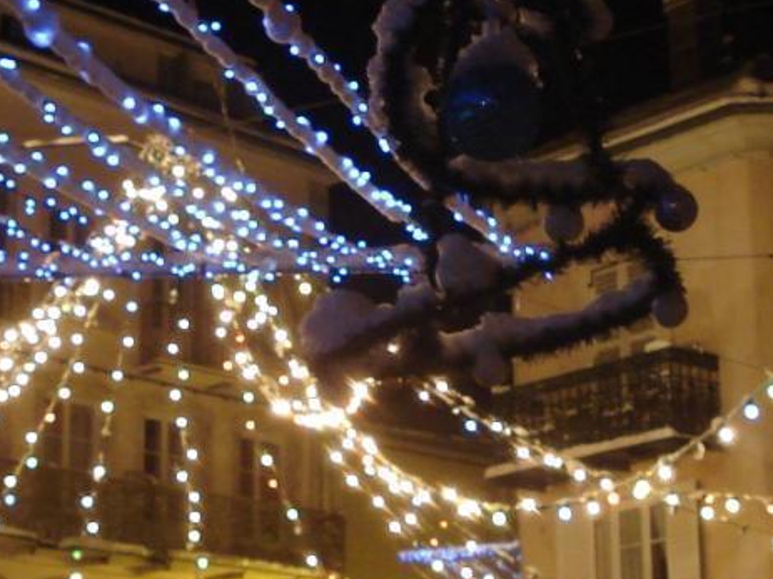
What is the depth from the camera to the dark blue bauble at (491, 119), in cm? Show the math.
Edge pixels: (441, 113), (542, 113)
Physical size across the line of sight ≈ 26.3 cm
Size in the image = 542 - 441 = 101 px
Focal length ≈ 2190 px
Depth = focal length × physical size / size in the image = 2190 × 26.3 / 101 = 570.3 cm
